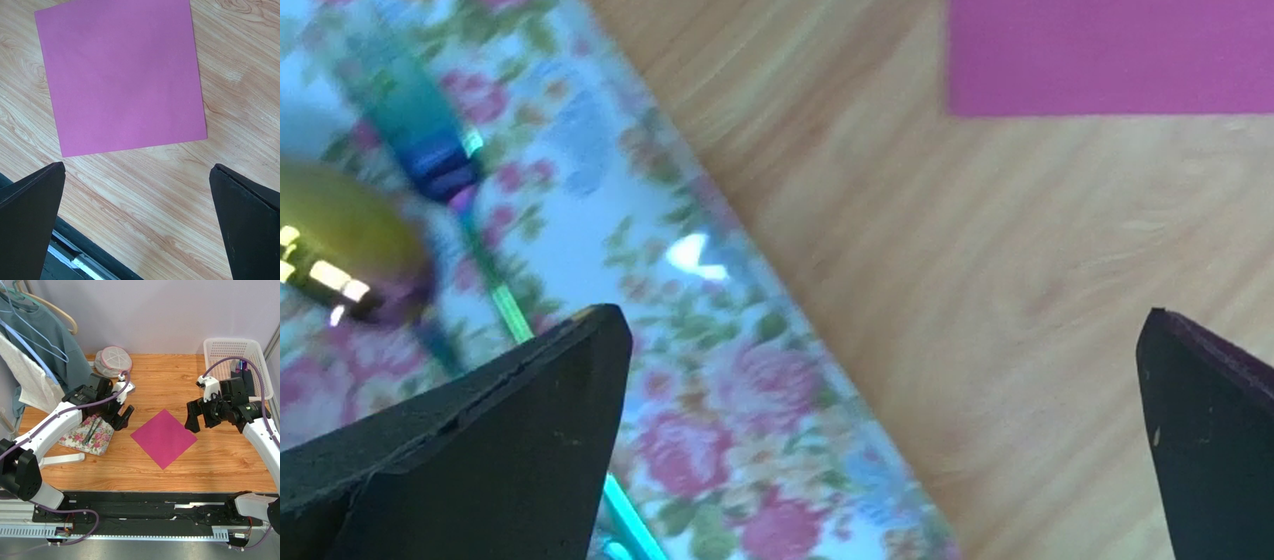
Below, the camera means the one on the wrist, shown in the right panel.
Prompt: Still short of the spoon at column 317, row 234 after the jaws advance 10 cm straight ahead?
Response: no

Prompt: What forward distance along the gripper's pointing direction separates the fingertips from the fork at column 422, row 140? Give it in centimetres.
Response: 10.7 cm

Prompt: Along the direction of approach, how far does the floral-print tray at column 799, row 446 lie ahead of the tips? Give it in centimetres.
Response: 5.0 cm

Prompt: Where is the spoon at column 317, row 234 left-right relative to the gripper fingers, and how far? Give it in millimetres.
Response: left by 151 mm

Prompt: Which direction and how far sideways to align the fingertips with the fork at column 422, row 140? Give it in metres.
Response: left by 0.136 m

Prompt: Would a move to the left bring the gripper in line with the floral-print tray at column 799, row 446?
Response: yes

